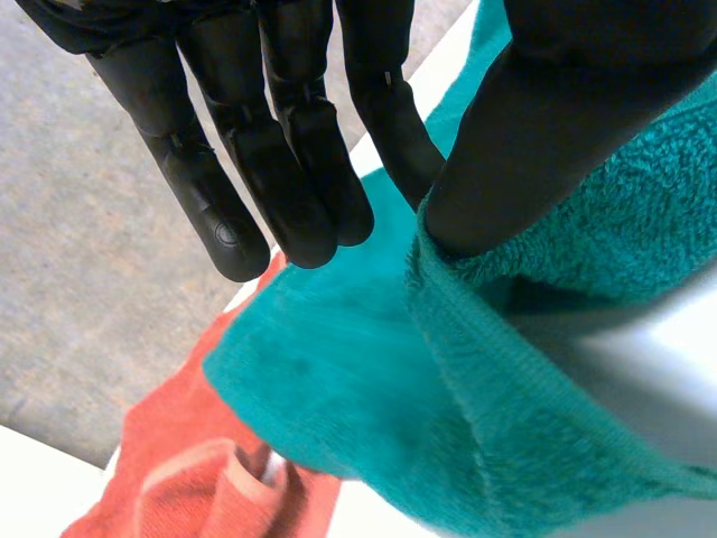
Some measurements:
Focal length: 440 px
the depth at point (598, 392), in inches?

6.3 in.

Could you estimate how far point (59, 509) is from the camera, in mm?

505 mm.

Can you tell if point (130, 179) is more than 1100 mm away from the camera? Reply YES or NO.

NO.

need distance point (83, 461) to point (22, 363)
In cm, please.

15.7 cm.

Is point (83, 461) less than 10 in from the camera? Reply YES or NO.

NO.

